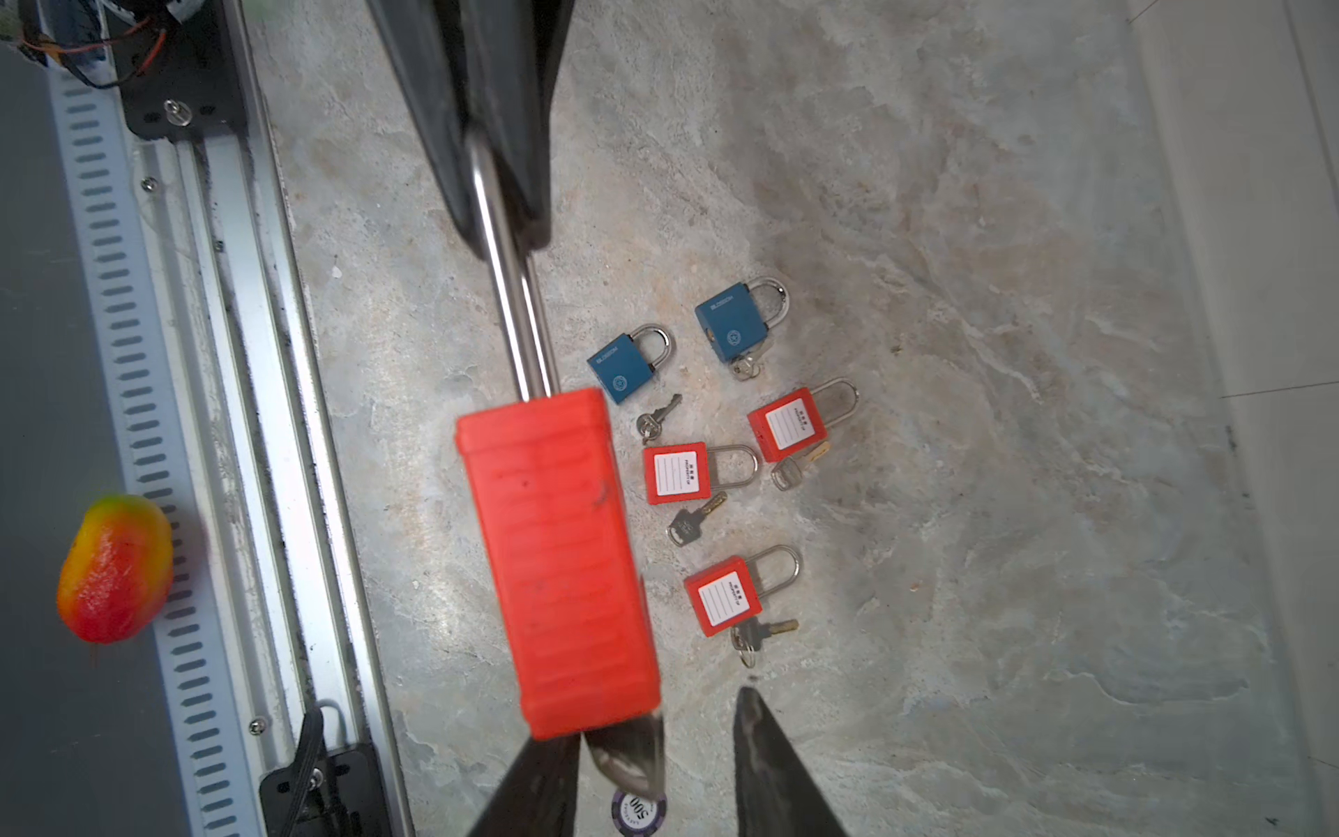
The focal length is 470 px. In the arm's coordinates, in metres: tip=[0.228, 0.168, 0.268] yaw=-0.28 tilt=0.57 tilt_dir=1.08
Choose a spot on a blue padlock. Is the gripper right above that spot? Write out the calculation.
Blue padlock: pixel (625, 370)
Going straight down, the gripper lands at: (640, 720)
Offset right in the picture ≈ 0.021 m (as if seen from straight overhead; perspective puts the point's pixel left of the landing spot)
Offset up in the picture ≈ 0.128 m
Picture right, in the arm's axes = (cos(yaw), sin(yaw)) = (cos(-0.28), sin(-0.28)) = (0.961, -0.276)
Picture up, in the arm's axes = (-sin(yaw), cos(yaw)) = (0.276, 0.961)
Move = offset right · picture right + offset up · picture up = 0.021 · (0.961, -0.276) + 0.128 · (0.276, 0.961) = (0.056, 0.117) m
Target = tip + move = (0.228, 0.168) + (0.056, 0.117) = (0.284, 0.285) m
Length of the move = √(0.056² + 0.117²) = 0.130 m
Lined up (within 0.02 m)? 0.130 ≥ 0.02, so no
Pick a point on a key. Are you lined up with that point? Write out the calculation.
Key: pixel (685, 527)
Going straight down, the gripper lands at: (640, 720)
Offset right in the picture ≈ 0.069 m
Offset up in the picture ≈ 0.019 m
Picture right, in the arm's axes = (cos(yaw), sin(yaw)) = (cos(-0.28), sin(-0.28)) = (0.961, -0.276)
Picture up, in the arm's axes = (-sin(yaw), cos(yaw)) = (0.276, 0.961)
Move = offset right · picture right + offset up · picture up = 0.069 · (0.961, -0.276) + 0.019 · (0.276, 0.961) = (0.072, -0.001) m
Target = tip + move = (0.228, 0.168) + (0.072, -0.001) = (0.300, 0.167) m
Length of the move = √(0.072² + (-0.001)²) = 0.072 m
Lined up (within 0.02 m)? 0.072 ≥ 0.02, so no
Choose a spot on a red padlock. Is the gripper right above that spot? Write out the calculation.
Red padlock: pixel (727, 591)
Going straight down, the gripper lands at: (640, 720)
Offset right in the picture ≈ 0.095 m
Offset up in the picture ≈ -0.023 m (as if seen from straight overhead; perspective puts the point's pixel above the landing spot)
Picture right, in the arm's axes = (cos(yaw), sin(yaw)) = (cos(-0.28), sin(-0.28)) = (0.961, -0.276)
Picture up, in the arm's axes = (-sin(yaw), cos(yaw)) = (0.276, 0.961)
Move = offset right · picture right + offset up · picture up = 0.095 · (0.961, -0.276) + (-0.023) · (0.276, 0.961) = (0.085, -0.048) m
Target = tip + move = (0.228, 0.168) + (0.085, -0.048) = (0.313, 0.120) m
Length of the move = √(0.085² + (-0.048)²) = 0.098 m
Lined up (within 0.02 m)? 0.098 ≥ 0.02, so no
